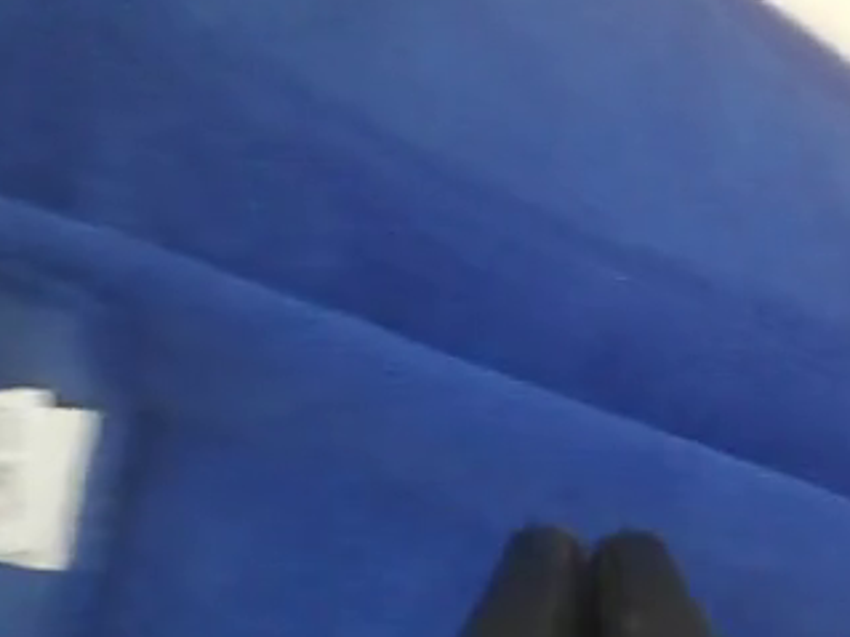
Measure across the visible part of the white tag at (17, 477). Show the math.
True size ≈ 2.8 cm
Endpoints: (3, 561), (32, 390)
Size in pixels = √((32 - 3)² + (561 - 390)²) = 173 px
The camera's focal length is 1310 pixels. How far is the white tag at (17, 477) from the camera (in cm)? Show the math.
Distance = focal length · true size / size in pixels = 1310 · 2.8 / 173 = 21.2 cm
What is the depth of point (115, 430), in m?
0.214
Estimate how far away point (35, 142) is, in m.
0.222
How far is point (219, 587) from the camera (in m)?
0.210
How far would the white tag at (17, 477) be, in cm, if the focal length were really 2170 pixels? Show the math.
Distance = focal length · true size / size in pixels = 2170 · 2.8 / 173 = 35.1 cm
